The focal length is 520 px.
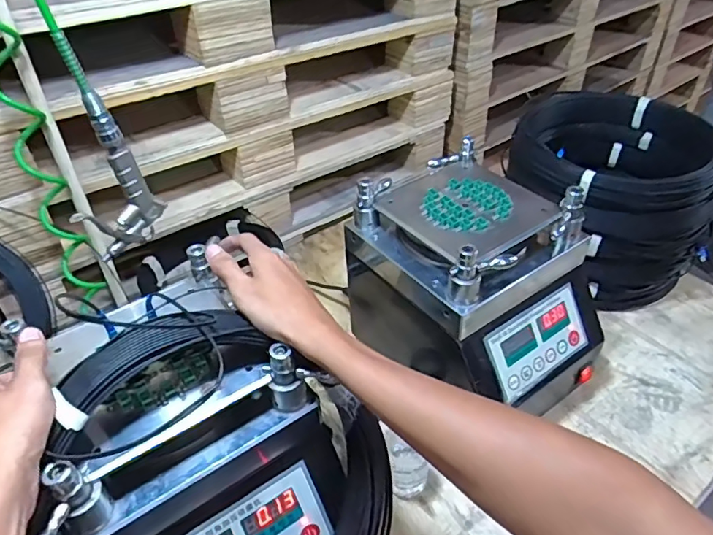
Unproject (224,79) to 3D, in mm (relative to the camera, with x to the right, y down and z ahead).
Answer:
(-228, -326, 899)

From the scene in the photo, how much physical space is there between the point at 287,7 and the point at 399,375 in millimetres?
899

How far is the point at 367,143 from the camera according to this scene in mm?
1183

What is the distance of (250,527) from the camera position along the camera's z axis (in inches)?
18.17

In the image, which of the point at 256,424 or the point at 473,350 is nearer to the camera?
the point at 256,424

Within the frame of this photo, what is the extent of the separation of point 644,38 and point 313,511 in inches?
70.59

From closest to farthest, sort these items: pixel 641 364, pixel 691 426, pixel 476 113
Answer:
pixel 691 426 < pixel 641 364 < pixel 476 113

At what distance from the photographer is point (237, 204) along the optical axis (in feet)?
3.365

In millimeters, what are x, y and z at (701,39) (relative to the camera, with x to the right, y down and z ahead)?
(1257, -830, 1880)

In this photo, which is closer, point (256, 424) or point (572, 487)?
point (572, 487)

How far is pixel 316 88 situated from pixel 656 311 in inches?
30.29

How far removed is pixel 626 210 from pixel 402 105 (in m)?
0.663

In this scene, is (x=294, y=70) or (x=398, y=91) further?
(x=398, y=91)

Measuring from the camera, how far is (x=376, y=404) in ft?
1.227

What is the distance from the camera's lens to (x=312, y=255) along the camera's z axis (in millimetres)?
1011

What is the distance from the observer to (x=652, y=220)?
0.731 meters

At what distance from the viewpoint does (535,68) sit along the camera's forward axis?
1.463m

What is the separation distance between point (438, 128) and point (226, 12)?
60.0 centimetres

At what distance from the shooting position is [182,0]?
784 mm

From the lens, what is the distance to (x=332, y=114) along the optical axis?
1.050 meters

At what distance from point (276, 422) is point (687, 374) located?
2.094 feet

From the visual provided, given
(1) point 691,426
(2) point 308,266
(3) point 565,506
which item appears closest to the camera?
(3) point 565,506

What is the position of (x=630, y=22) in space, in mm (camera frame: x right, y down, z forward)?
(876, -781, 1650)
